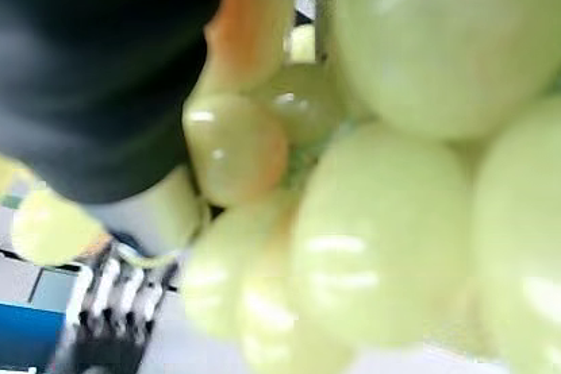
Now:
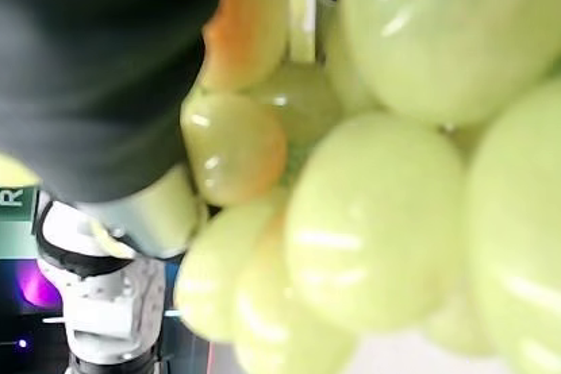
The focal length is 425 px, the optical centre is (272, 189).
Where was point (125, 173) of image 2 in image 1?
on the gripper
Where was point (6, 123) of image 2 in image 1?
on the gripper
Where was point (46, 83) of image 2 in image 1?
on the gripper
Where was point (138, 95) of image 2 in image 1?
on the gripper
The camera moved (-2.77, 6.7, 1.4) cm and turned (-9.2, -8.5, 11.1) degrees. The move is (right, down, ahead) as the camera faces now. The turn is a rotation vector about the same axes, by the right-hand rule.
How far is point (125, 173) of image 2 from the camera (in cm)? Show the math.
Match in image 1: it moves with the camera, so can't triangulate
Depth by eye ≈ 7.5 cm
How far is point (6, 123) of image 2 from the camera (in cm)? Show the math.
Match in image 1: it moves with the camera, so can't triangulate
Depth by eye ≈ 6.2 cm
